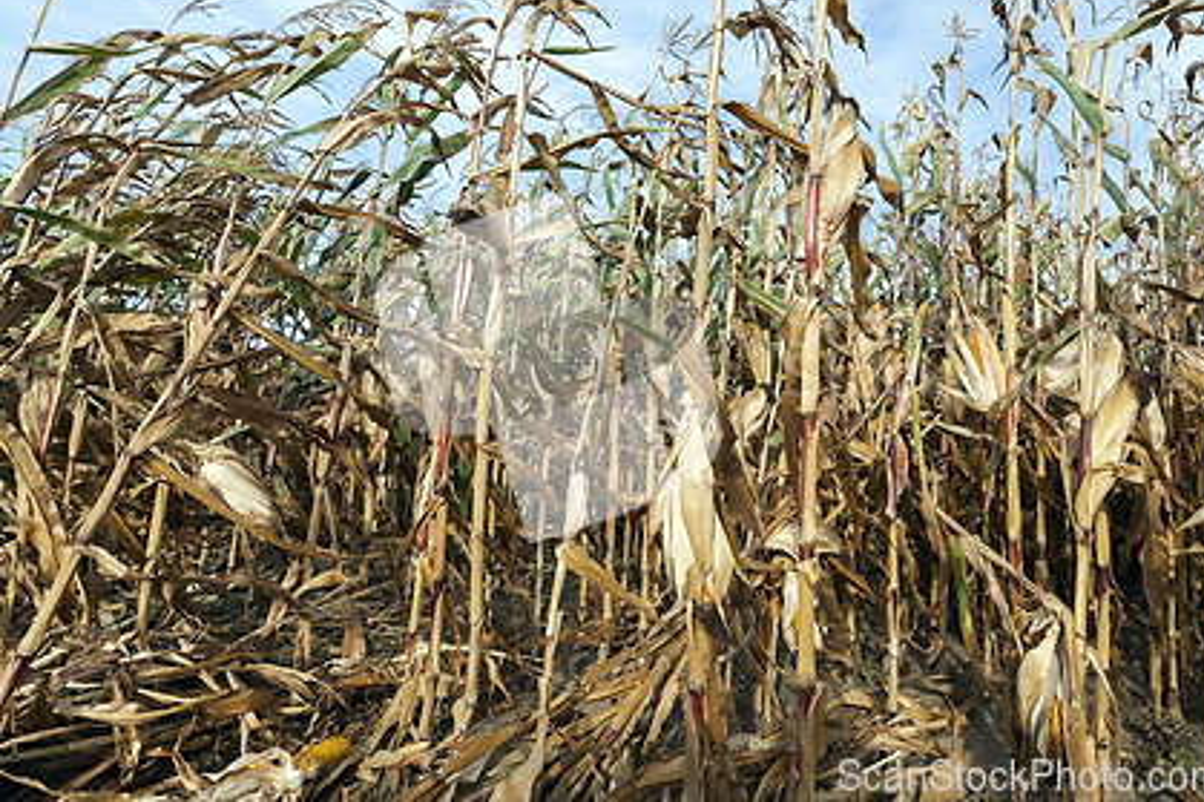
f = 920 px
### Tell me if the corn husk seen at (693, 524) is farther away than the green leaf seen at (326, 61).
no

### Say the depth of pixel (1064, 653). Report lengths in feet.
Roughly 5.2 feet from the viewpoint.

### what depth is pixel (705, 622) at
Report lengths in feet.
The depth is 4.7 feet.

